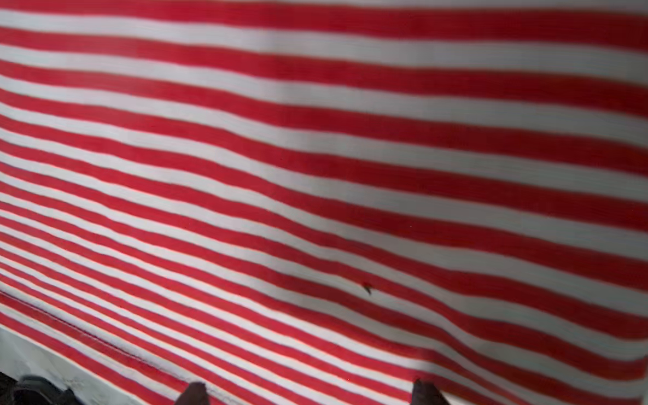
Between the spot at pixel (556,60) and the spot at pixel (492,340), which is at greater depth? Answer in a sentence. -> Seen from the camera, of the spot at pixel (556,60) and the spot at pixel (492,340) the further one is the spot at pixel (492,340).
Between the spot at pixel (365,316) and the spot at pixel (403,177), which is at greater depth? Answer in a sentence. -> Seen from the camera, of the spot at pixel (365,316) and the spot at pixel (403,177) the further one is the spot at pixel (365,316).
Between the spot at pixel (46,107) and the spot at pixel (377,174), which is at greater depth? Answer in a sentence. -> Seen from the camera, of the spot at pixel (46,107) and the spot at pixel (377,174) the further one is the spot at pixel (46,107).
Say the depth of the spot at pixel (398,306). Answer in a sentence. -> The distance between the lens and the spot at pixel (398,306) is 3.8 in.
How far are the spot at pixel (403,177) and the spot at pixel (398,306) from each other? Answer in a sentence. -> Taking depth into account, the spot at pixel (403,177) and the spot at pixel (398,306) are 1.4 in apart.
